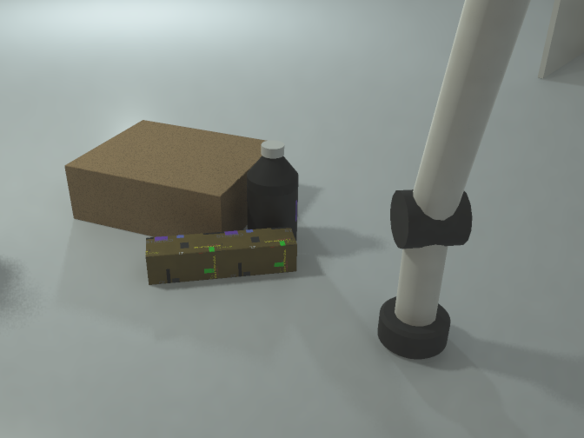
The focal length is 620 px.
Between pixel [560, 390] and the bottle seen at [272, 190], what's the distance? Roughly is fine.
Around 40 centimeters
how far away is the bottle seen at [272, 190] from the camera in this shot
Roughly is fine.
Around 79 centimeters
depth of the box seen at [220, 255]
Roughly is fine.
Around 76 centimeters
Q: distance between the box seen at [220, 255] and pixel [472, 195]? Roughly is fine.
Around 46 centimeters
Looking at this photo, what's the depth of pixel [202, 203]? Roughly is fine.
Around 81 centimeters
